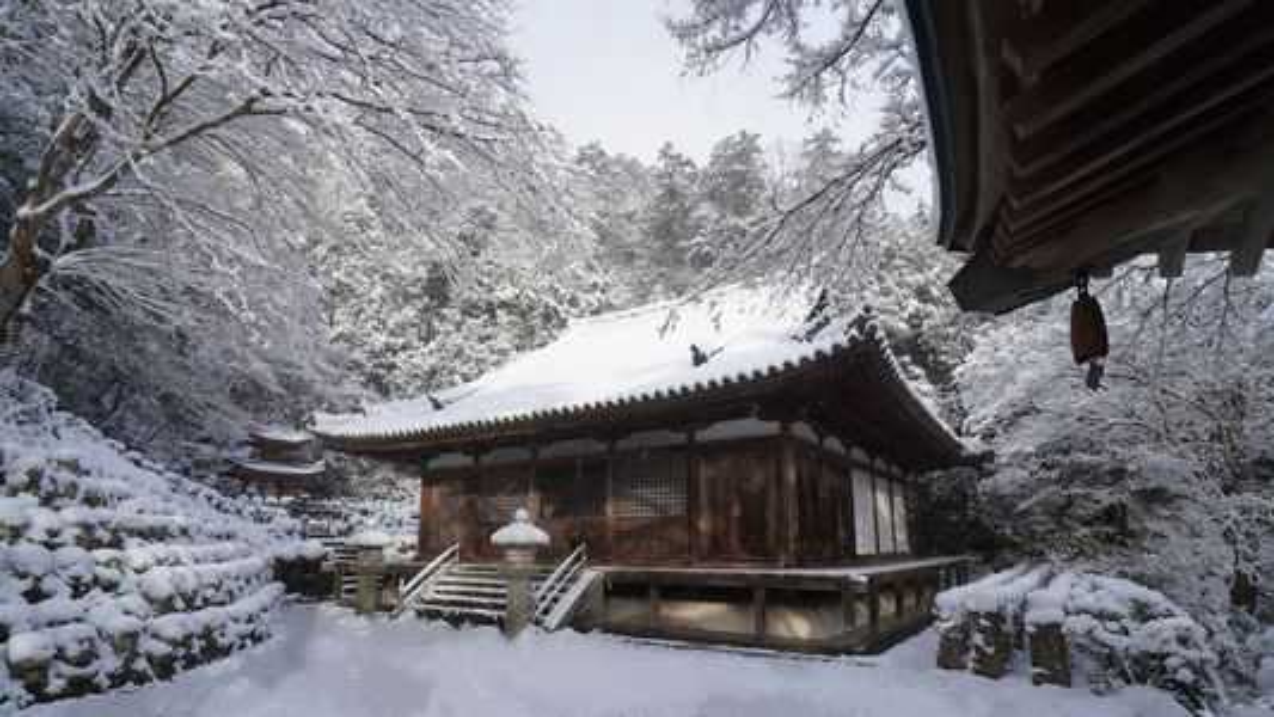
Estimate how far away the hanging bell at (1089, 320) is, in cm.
294.9
